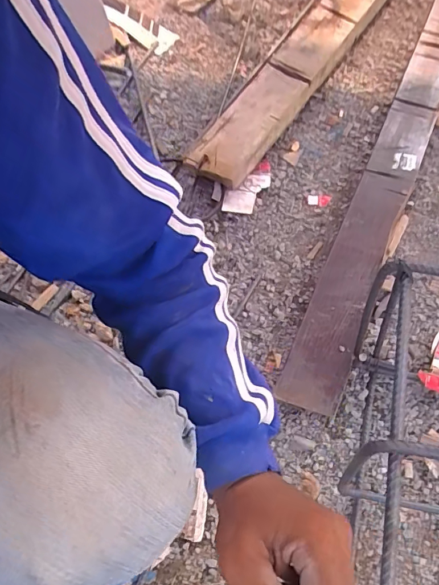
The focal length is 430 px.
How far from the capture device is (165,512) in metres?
0.208

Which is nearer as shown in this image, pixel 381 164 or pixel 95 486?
pixel 95 486

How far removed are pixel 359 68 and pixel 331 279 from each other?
54.5cm

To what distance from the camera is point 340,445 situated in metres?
0.545

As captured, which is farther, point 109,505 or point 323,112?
point 323,112

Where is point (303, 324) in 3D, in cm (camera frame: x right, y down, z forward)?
(13.0, 5.3, 64.1)

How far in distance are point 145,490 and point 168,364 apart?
0.124 meters

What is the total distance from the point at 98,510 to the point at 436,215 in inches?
29.99

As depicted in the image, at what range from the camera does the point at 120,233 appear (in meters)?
0.303

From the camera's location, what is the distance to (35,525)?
0.174 meters

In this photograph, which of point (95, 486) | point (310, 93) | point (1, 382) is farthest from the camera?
point (310, 93)

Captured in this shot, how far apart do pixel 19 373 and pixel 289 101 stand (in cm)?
78.9

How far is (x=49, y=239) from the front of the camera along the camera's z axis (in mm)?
279

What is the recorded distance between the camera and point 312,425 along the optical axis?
56.7 cm

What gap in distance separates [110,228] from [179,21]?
91.0 cm

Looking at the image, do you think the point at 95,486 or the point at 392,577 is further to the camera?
the point at 392,577

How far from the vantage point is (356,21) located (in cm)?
96.3

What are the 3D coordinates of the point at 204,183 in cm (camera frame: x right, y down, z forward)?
(-1.8, -17.7, 80.8)

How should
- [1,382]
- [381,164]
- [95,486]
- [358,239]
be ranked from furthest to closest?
[381,164] → [358,239] → [1,382] → [95,486]

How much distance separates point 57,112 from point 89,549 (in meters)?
0.210

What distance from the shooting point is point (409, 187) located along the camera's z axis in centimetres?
77.5

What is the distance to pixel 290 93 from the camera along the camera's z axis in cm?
87.8

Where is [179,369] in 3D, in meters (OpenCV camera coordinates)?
(-0.028, 0.058, 0.314)
